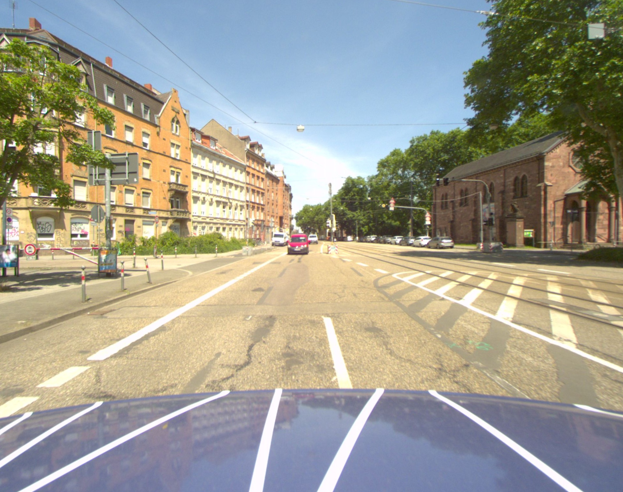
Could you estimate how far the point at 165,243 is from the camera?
1026 inches

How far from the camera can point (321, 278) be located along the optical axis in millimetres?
10865

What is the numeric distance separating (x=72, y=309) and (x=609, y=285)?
14288mm

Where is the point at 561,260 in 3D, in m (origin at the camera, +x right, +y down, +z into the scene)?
(13.44, 0.79, 18.11)

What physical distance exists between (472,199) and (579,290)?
37.4 metres

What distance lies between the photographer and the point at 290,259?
1838 cm

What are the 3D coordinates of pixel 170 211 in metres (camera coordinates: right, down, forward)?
(-17.84, -4.29, 35.53)

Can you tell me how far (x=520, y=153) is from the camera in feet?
119

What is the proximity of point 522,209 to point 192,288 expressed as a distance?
37.9 meters

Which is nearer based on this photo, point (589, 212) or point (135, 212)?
point (135, 212)

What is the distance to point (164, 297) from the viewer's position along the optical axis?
28.0ft

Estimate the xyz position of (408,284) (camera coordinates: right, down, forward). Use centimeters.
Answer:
(283, 115, 944)

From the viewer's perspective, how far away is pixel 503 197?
37.8 m

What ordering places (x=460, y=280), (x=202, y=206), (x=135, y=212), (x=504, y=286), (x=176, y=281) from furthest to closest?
1. (x=202, y=206)
2. (x=135, y=212)
3. (x=176, y=281)
4. (x=460, y=280)
5. (x=504, y=286)

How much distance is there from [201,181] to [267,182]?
23.5m

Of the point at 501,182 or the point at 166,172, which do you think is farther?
the point at 501,182

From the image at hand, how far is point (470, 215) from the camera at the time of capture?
4388 cm

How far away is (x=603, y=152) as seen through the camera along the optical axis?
21.8 metres

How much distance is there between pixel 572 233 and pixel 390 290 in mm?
26985

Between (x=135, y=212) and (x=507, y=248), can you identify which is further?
(x=135, y=212)

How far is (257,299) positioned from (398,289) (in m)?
3.92

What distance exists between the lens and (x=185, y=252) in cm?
2474

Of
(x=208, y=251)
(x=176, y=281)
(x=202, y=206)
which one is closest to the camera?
(x=176, y=281)
